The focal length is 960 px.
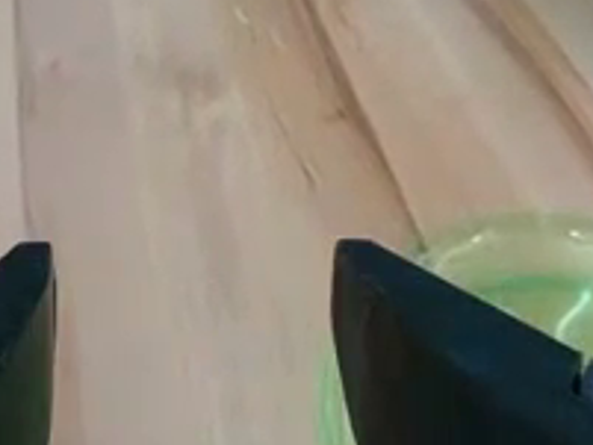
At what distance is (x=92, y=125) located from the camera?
1.225ft

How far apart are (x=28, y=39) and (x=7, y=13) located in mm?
24

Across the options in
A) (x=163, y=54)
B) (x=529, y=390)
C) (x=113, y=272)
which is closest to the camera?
(x=529, y=390)

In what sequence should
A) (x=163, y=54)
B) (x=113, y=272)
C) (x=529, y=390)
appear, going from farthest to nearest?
1. (x=163, y=54)
2. (x=113, y=272)
3. (x=529, y=390)

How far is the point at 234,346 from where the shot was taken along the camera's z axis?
0.312 meters

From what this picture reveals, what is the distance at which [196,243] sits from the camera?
13.32 inches

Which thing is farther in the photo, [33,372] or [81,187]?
[81,187]

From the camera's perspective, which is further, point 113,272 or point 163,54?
point 163,54

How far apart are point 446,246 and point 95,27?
18.1 cm

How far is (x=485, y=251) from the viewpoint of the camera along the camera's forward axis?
1.124ft

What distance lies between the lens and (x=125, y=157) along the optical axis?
0.363 meters

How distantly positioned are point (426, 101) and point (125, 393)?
0.172m

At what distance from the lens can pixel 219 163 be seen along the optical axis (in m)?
0.364

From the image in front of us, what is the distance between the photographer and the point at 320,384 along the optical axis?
0.305 m

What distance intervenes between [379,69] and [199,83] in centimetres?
7.5

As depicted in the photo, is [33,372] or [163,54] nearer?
[33,372]

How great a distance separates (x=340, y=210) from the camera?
352 mm

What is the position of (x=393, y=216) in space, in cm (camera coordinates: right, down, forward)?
(3.2, -0.3, 35.1)

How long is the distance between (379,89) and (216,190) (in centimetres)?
8.5

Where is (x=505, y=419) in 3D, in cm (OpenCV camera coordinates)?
(1.5, 1.4, 7.7)

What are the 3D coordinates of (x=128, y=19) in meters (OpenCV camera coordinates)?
(-0.075, -0.091, 0.419)

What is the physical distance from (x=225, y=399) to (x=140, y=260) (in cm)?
6.0

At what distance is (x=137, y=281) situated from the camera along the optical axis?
325 mm
